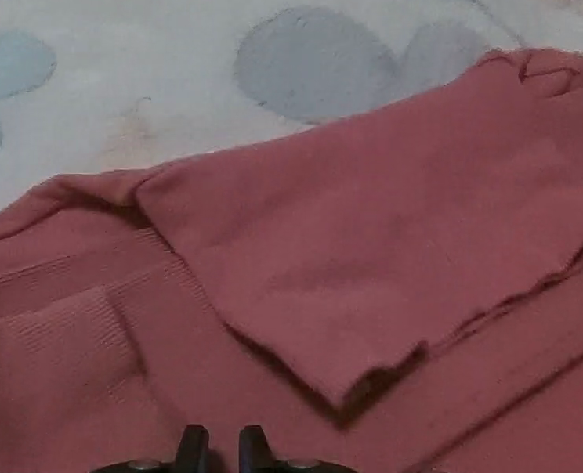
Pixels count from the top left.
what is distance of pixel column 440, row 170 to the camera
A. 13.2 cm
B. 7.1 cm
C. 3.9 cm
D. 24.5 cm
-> D. 24.5 cm
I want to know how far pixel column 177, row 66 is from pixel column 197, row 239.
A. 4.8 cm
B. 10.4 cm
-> B. 10.4 cm
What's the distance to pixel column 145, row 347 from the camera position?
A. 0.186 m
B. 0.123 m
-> A. 0.186 m
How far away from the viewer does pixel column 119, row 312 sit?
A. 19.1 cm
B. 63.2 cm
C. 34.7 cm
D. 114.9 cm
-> A. 19.1 cm
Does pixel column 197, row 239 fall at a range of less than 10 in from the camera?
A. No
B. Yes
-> B. Yes
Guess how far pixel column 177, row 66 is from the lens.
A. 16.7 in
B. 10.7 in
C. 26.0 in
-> B. 10.7 in
